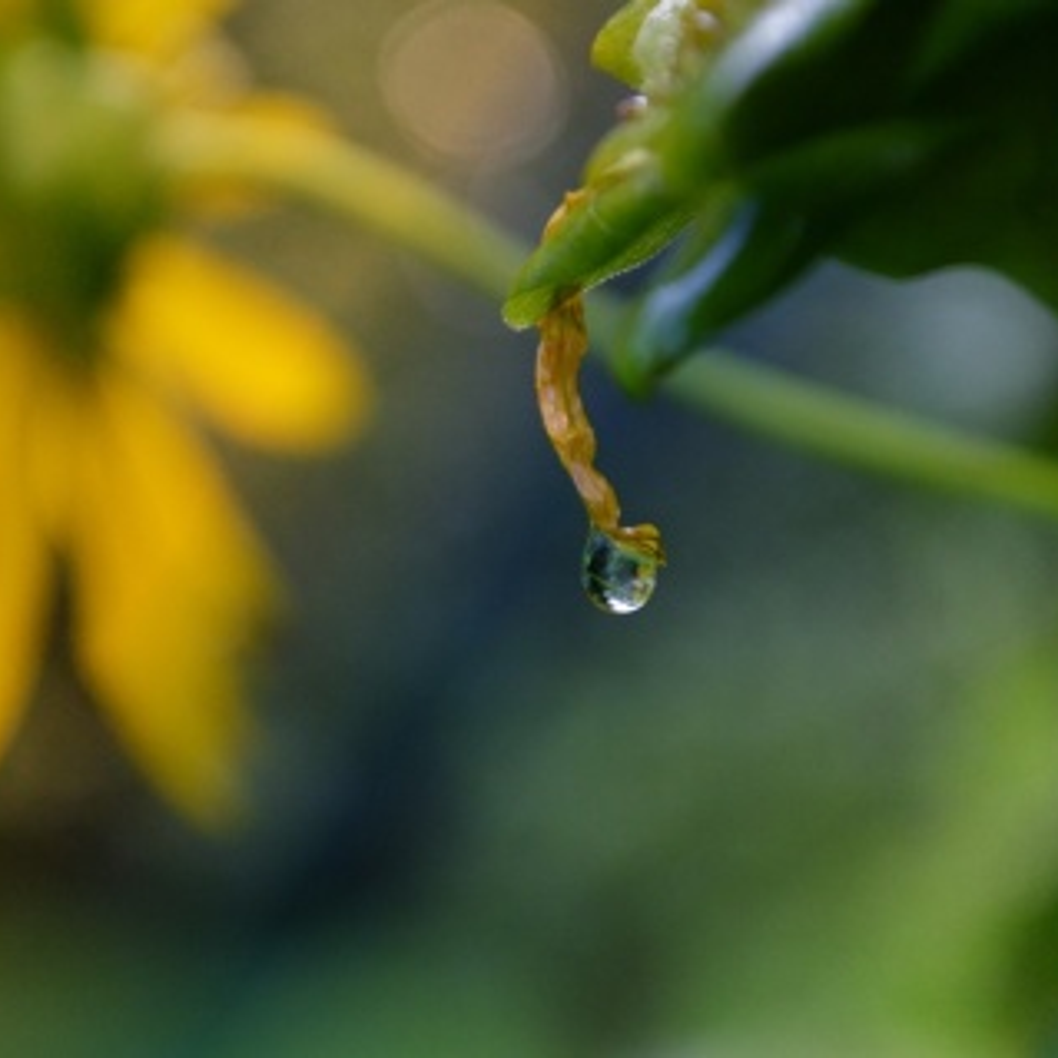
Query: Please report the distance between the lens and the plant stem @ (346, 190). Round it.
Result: 20 centimeters
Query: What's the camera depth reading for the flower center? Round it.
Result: 20 centimeters
